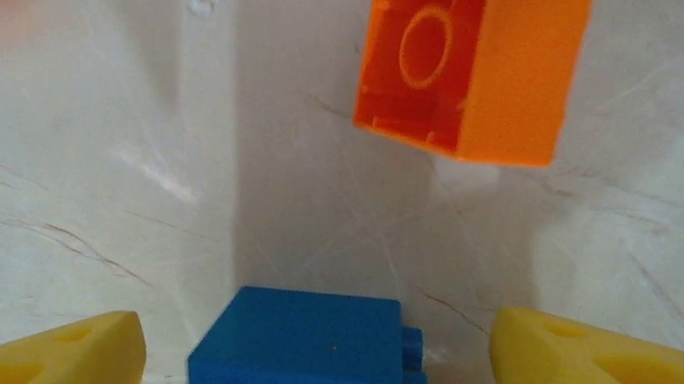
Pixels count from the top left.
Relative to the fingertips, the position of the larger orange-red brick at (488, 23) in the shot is higher.
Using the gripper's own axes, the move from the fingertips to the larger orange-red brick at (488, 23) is 2.2cm right, 6.3cm up and 0.6cm back.
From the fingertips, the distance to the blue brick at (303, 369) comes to 1.5cm.
